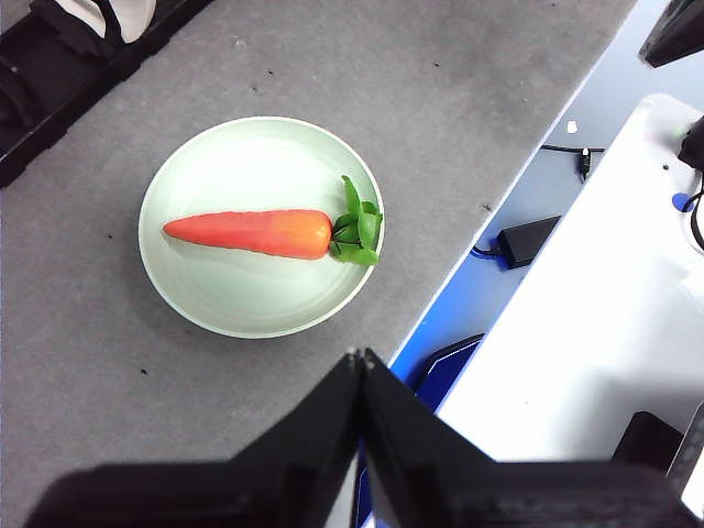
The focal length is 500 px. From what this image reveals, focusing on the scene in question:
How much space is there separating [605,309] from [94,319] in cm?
42.2

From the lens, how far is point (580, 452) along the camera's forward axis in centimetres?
38.3

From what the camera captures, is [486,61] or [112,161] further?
[486,61]

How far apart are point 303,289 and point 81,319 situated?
0.588 feet

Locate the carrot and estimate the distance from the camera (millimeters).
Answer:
(259, 231), 404 millimeters

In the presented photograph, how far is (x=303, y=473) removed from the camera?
0.213 ft

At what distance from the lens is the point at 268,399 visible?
0.393 metres

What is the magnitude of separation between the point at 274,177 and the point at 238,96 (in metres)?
0.101

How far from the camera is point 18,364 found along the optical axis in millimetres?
392

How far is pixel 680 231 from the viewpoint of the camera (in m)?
0.449

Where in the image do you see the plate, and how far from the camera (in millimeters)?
(232, 303), 410 millimeters

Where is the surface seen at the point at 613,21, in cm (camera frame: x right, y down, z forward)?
(27.1, -26.1, 53.7)

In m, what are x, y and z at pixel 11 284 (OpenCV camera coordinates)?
(-0.288, 0.016, 0.414)

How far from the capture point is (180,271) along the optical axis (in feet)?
1.371

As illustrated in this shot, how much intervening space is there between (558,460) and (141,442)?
1.032ft

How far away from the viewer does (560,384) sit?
1.308 ft

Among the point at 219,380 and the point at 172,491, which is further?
the point at 219,380

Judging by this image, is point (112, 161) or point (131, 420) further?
point (112, 161)

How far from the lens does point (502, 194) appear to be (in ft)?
1.517
